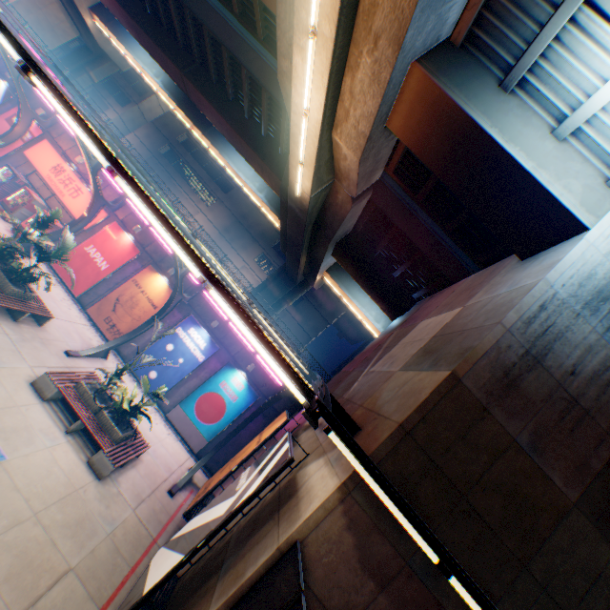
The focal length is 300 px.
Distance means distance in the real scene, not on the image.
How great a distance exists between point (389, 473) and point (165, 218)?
580 centimetres

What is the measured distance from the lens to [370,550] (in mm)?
5320

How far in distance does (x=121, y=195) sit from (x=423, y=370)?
19095mm

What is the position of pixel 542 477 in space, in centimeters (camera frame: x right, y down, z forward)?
(451, 326, 578)

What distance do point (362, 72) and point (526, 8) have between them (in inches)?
142

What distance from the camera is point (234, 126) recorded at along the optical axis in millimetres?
19781

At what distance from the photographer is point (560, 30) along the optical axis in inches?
255

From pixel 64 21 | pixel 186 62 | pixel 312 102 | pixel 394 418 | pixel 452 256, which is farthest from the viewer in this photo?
pixel 64 21

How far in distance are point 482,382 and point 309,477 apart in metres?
4.26

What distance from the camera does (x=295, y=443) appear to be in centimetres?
1060

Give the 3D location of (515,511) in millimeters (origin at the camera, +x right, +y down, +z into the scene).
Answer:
(3873, 3803, 5621)

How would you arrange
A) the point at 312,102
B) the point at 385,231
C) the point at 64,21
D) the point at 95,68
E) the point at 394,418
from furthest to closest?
1. the point at 95,68
2. the point at 64,21
3. the point at 385,231
4. the point at 312,102
5. the point at 394,418

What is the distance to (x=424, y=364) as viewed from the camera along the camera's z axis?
7609 millimetres

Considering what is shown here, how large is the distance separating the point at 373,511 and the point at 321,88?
411 inches

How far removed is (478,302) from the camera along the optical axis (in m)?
8.66

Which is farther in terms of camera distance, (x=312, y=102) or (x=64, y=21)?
(x=64, y=21)

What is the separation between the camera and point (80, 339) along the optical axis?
1484cm

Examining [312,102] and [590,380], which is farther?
[312,102]

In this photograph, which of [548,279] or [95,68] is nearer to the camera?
[548,279]

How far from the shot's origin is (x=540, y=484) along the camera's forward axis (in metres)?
5.75

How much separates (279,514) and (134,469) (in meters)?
7.86

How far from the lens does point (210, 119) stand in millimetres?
21828

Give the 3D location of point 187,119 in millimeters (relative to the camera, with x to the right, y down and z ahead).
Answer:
(-10113, -15927, 26203)
